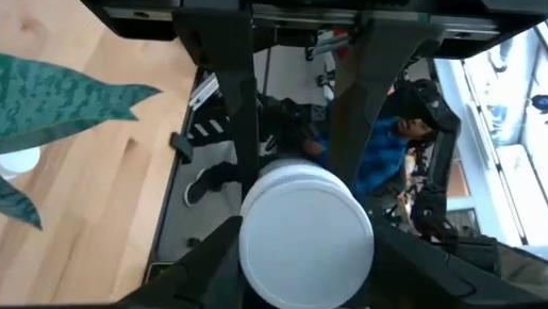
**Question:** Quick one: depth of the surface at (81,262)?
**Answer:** Maybe 36.2 cm.

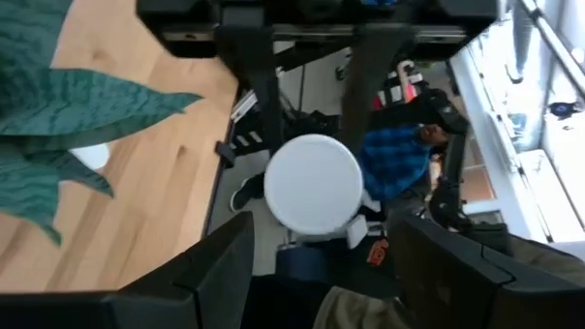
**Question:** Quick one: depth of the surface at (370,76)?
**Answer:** Maybe 16.5 cm.

